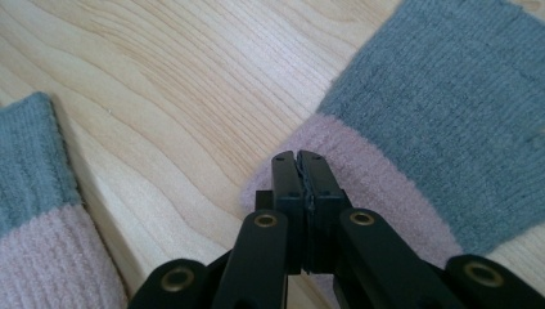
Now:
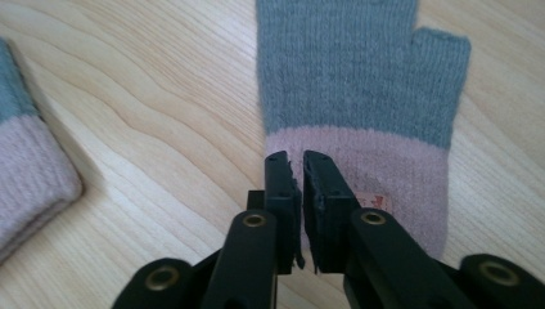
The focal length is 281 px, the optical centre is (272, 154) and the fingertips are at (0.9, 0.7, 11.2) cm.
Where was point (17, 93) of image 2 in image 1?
[59, 174]
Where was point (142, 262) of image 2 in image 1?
out of view
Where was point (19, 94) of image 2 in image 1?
[62, 175]
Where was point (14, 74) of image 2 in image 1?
[58, 145]
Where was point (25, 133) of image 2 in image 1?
[65, 232]
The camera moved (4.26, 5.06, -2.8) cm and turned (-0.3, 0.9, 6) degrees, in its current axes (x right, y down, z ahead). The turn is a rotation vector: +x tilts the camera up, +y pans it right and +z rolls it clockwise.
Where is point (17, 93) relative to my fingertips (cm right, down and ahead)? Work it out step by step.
Match in image 1: (59, 174)
Lens distortion: small
With the camera's turn undone = (59, 174) rotated by (0.3, -0.9, -6) degrees = (55, 195)
Shift in y = 195 - 93 = 102 px
Pixels from centre = 195 - 154 = 41 px
Depth = (focal length * move down - pixels from centre * move ahead) / shift = (281 * 5.06 - 41 * (-2.8)) / 102 = (1421.86 - (-114.8)) / 102 = 1536.66 / 102 = 15.1 cm
Right of the camera: about -13.9 cm
Down from the camera: about -3.3 cm
From the fingertips = (right, down, depth) - fingertips = (-13.9, -3.3, 15.1) - (0.9, 0.7, 11.2) = (-14.8, -4.0, 3.9) cm
Between the fingers? no
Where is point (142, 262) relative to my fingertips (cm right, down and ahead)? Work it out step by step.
Match in image 1: out of view, so can't triangulate
Depth by eye: about 13.7 cm
Right of the camera = (x - centre x) * depth / focal length = (142 - 272) * 13.7 / 281 = -6.3 cm
Down from the camera = (y - centre y) * depth / focal length = (262 - 154) * 13.7 / 281 = 5.3 cm
From the fingertips = (right, down, depth) - fingertips = (-6.3, 5.3, 13.7) - (0.9, 0.7, 11.2) = (-7.2, 4.6, 2.5) cm
Between the fingers? no
